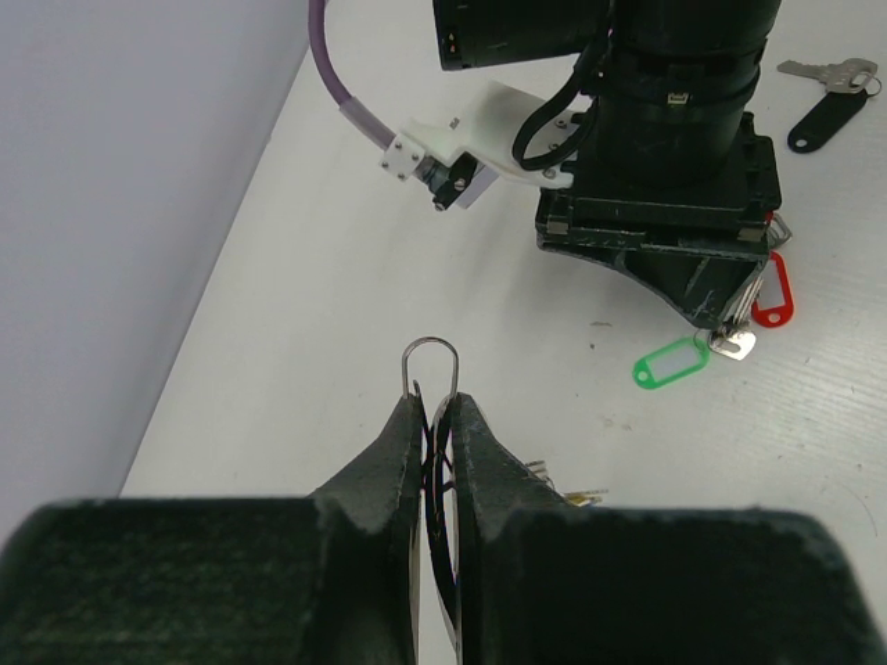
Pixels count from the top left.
When the black tag seen at (839, 107) is moved to the green tag seen at (682, 359), does it go right or left in the photo?
Left

Hey, can you tell me if the black tag seen at (839, 107) is wider than 4 centimeters? Answer yes or no.
No

Determine whether the red tag seen at (768, 315) must move left or right to become horizontally centred in the image.
Left

For reaching the black tag seen at (839, 107), does the green tag seen at (682, 359) go up or down in the picture?
Up

